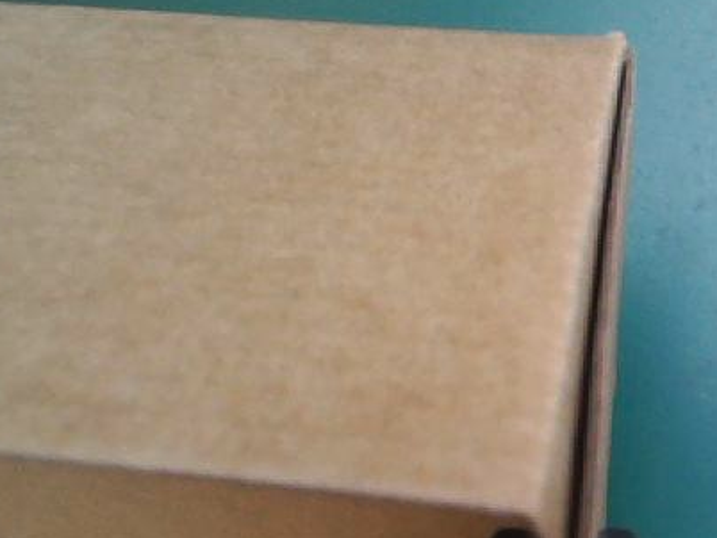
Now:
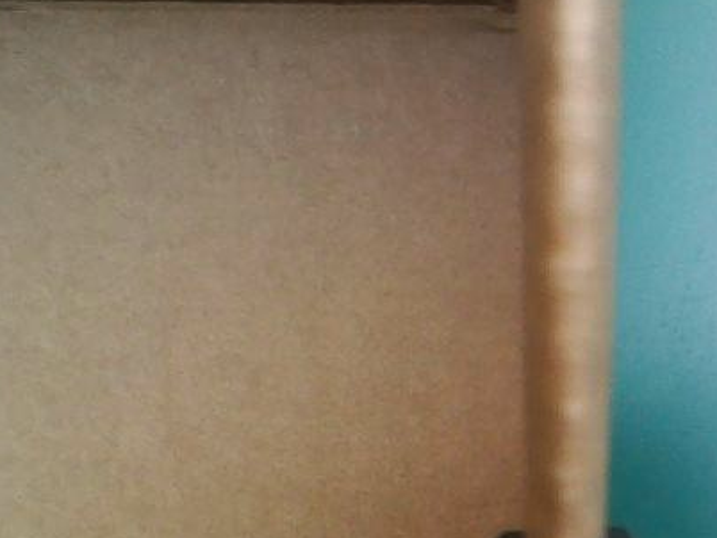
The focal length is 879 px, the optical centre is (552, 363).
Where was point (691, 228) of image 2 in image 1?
out of view
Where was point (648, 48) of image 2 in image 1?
out of view
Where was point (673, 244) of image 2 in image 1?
out of view
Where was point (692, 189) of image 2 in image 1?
out of view
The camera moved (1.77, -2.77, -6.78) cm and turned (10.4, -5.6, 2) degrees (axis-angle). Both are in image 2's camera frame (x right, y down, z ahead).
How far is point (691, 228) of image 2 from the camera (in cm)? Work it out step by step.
Match in image 1: out of view, so can't triangulate
Estimated depth ≈ 34.3 cm
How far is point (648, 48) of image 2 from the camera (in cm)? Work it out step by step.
Match in image 1: out of view, so can't triangulate
Estimated depth ≈ 36.2 cm
